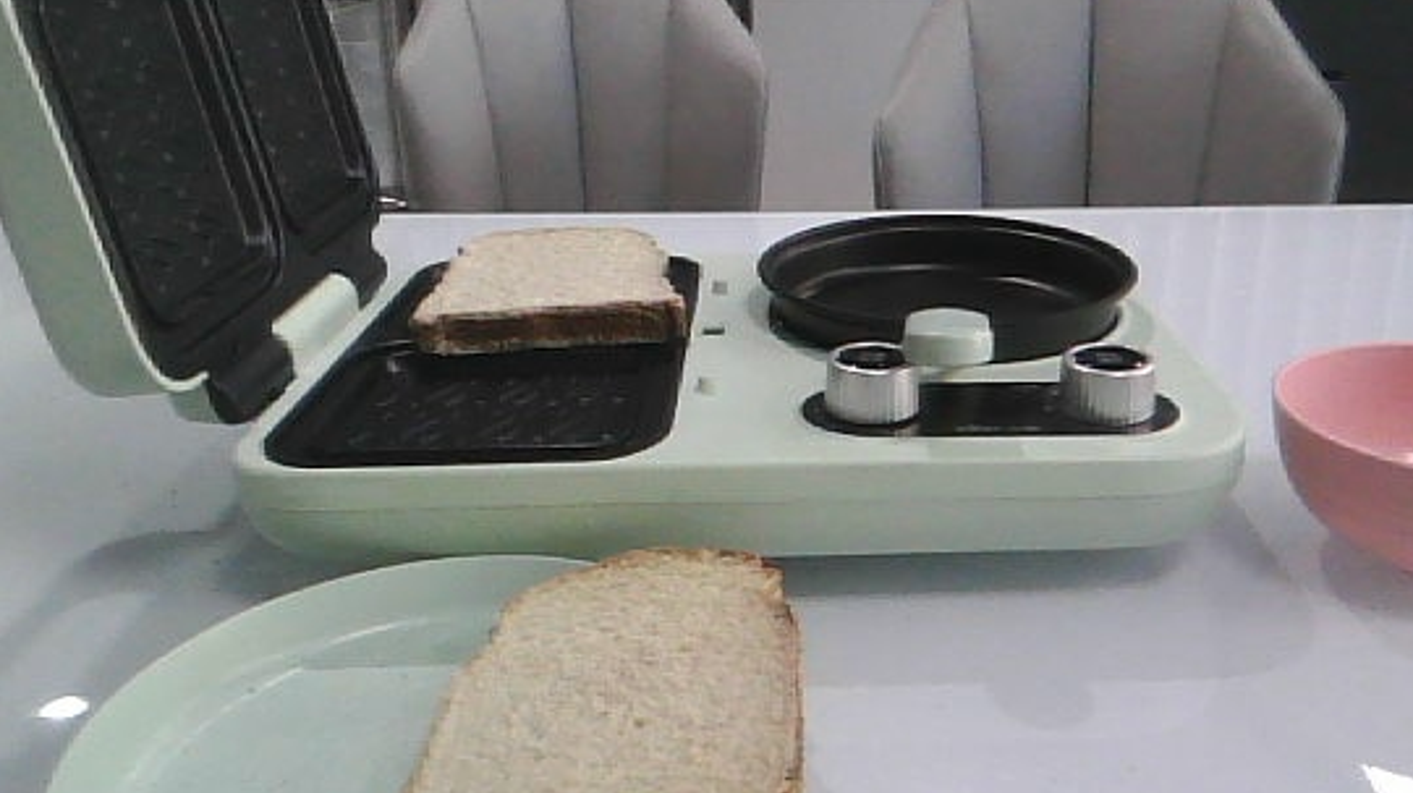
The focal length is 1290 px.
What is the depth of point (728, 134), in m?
1.753
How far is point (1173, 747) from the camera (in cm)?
38.3
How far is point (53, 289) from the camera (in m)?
0.393
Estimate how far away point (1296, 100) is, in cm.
131.0
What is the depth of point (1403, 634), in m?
0.439
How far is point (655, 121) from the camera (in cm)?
179.4
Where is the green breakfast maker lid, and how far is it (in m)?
(184, 163), 0.464 m
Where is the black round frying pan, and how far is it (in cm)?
(1034, 286), 62.4 cm
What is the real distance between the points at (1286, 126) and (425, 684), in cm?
115.9
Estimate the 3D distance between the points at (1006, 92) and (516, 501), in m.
1.101
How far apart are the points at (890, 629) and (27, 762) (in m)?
0.268
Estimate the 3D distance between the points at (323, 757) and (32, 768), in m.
0.089
